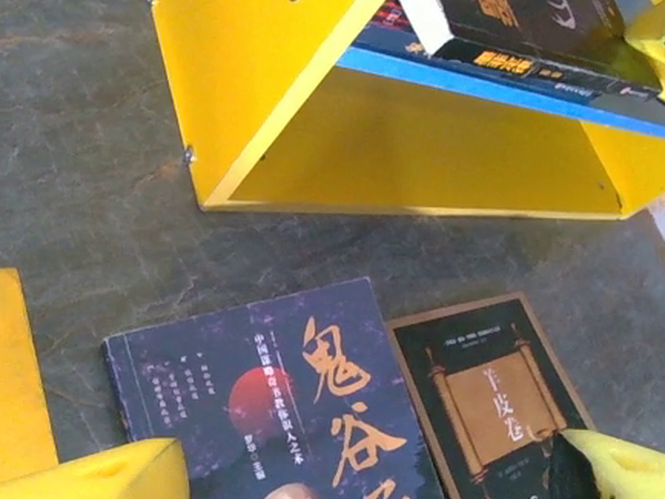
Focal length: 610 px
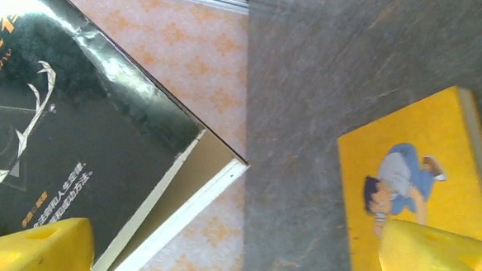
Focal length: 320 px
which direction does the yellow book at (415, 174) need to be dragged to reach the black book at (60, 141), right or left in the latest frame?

Left.

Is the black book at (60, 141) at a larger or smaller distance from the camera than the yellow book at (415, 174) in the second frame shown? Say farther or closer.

Closer.

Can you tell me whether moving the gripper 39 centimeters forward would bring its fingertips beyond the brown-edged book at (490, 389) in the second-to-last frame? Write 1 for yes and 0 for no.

1

